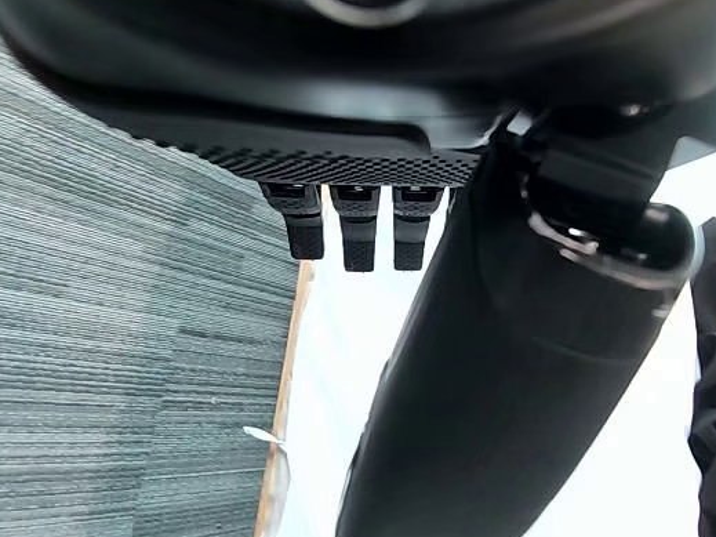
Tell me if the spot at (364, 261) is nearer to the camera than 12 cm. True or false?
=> False
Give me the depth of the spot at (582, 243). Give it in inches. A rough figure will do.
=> Somewhere near 2 in.
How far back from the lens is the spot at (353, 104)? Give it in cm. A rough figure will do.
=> Close to 5 cm.
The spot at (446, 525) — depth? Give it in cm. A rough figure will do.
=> Its depth is about 7 cm.
